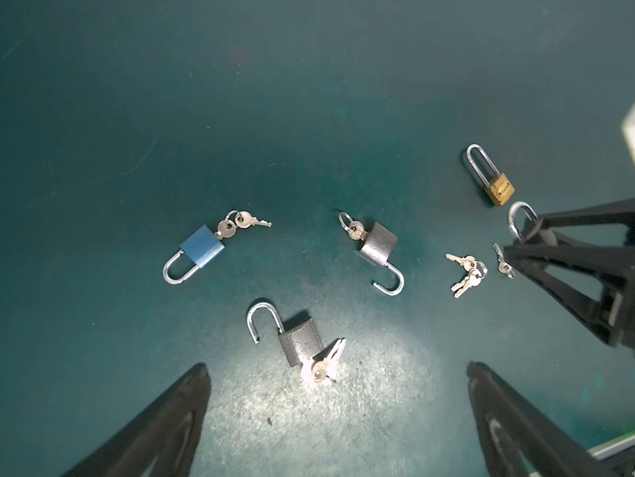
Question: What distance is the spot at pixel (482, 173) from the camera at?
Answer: 301 mm.

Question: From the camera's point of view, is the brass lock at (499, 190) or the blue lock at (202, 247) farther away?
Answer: The brass lock.

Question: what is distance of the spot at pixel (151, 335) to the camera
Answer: 221 mm.

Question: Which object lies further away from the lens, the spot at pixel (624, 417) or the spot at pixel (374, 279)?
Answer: The spot at pixel (624, 417).

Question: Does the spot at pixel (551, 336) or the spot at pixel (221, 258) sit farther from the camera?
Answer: The spot at pixel (551, 336).

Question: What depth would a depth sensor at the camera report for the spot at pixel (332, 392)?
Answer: 247 mm.

